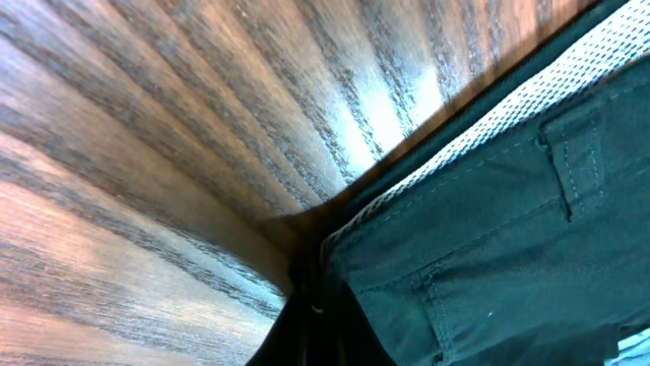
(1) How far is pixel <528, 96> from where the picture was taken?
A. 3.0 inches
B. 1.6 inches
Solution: A
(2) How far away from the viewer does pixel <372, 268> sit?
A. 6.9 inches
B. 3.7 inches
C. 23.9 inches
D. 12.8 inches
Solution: B
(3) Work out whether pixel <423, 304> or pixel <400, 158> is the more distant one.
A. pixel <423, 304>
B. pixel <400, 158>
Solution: A
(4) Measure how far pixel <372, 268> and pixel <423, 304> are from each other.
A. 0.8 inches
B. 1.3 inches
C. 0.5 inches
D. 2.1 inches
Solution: B
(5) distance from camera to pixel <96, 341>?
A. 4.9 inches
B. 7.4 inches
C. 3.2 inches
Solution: C
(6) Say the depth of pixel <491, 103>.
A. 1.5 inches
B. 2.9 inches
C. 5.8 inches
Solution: B
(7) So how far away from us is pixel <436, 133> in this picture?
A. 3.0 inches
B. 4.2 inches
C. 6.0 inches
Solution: A
